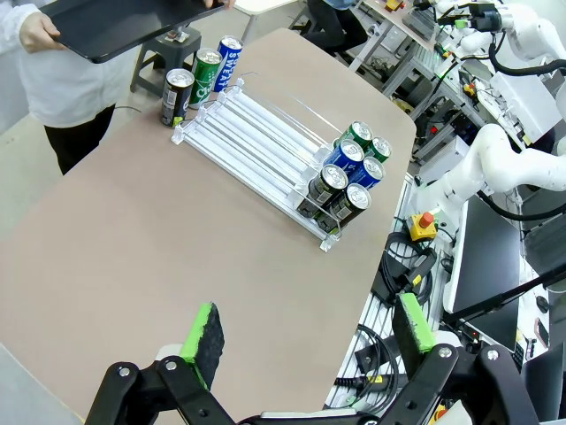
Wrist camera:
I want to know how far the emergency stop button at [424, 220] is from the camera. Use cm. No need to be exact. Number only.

89

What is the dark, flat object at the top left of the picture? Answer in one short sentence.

It is a black tray.

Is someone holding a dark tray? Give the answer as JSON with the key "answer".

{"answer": "yes"}

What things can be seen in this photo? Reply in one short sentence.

There are drink cans, a white rack, a brown table, a person holding a dark tray, white robot arms, cables, and a black gripper with green-tipped fingers.

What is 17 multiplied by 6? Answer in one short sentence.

17 multiplied by 6 is 102.

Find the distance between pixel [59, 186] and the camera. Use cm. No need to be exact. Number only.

46

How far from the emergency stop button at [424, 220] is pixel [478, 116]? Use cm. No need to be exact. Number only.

168

